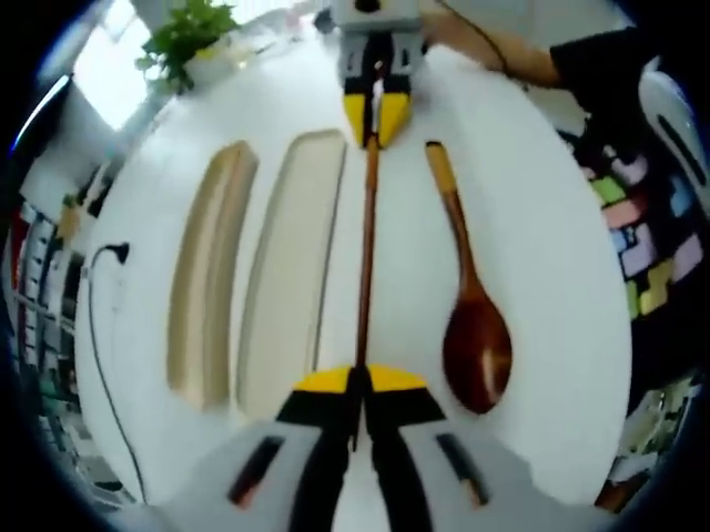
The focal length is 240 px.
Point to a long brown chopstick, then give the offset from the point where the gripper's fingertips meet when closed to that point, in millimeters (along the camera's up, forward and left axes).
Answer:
(365, 255), offset (55, 17, -5)

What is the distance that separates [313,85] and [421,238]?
0.903 feet

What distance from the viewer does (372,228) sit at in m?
0.15

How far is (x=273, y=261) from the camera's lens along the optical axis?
15.6cm

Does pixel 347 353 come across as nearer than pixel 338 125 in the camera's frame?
Yes

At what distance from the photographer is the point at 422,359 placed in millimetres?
117

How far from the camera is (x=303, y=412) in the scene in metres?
0.06

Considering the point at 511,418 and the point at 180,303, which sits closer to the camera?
the point at 511,418

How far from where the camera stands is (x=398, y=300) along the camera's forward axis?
0.429 feet

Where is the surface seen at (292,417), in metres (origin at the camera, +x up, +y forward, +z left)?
(-0.050, 0.061, 0.022)

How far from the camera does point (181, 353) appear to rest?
13.2cm

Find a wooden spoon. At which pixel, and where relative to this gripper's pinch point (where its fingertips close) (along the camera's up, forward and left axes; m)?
(472, 327), offset (0.018, -0.021, -0.058)

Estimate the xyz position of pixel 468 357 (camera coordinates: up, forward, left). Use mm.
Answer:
(-46, 97, -52)

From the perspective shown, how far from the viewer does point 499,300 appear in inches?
4.65

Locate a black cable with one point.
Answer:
[93, 324]

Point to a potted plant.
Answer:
(183,33)

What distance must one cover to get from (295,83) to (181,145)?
0.24 m

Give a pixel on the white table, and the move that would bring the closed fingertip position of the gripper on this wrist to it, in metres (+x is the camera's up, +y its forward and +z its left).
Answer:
(533, 222), offset (0.079, 0.005, -0.123)

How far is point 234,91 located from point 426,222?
0.49m

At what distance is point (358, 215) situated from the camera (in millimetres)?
156

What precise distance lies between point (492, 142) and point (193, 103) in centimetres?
74.2

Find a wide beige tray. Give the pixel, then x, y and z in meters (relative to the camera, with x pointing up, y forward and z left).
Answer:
(283, 277), at (-0.010, 0.150, 0.052)

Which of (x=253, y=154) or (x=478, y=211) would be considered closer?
(x=478, y=211)
